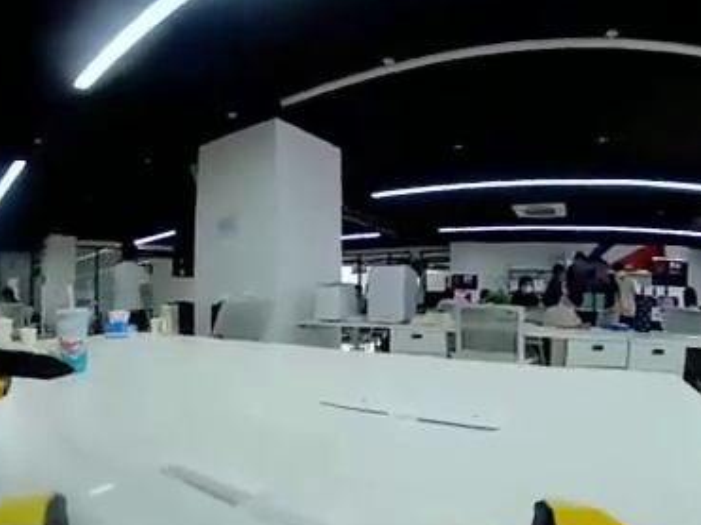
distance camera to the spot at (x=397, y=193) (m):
5.52
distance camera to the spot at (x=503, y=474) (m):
0.35
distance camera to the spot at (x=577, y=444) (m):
0.41
